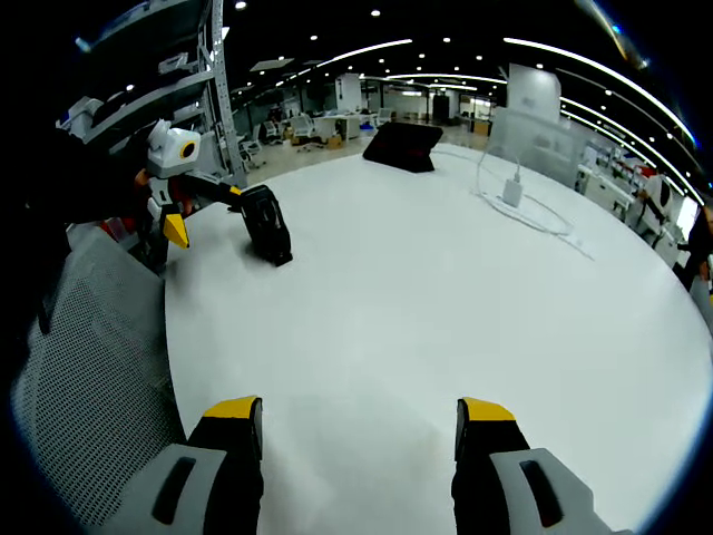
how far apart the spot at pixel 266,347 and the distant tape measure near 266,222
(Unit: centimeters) They're about 15.3 cm apart.
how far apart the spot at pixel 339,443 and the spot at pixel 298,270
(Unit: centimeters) They're about 19.1 cm apart.
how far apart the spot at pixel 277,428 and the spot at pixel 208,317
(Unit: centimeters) They're about 15.0 cm apart.
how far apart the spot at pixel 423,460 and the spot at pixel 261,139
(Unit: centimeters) They're about 558.1 cm apart.
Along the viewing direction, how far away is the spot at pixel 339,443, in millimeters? The spot at pixel 339,443 sits about 136 mm away.
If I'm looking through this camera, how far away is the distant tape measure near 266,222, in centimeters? Roughly 26.7 cm.
